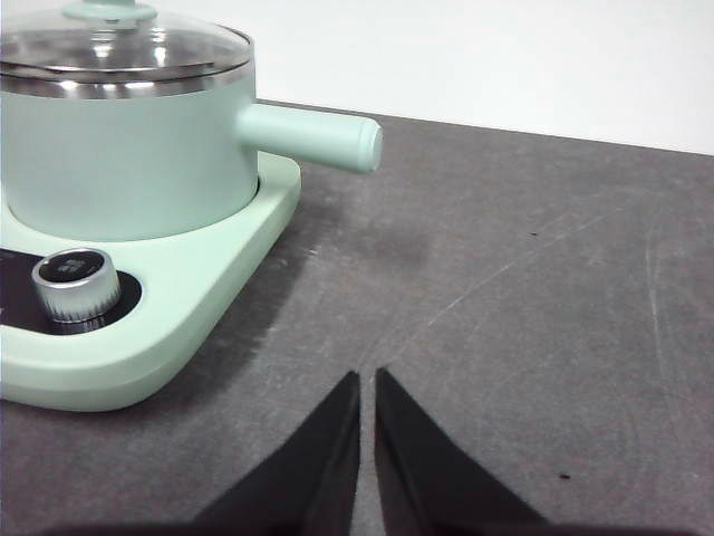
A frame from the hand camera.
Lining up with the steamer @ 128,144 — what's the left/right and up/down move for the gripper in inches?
The offset is 4.7 in left and 1.5 in up.

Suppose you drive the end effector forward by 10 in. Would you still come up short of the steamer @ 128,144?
no

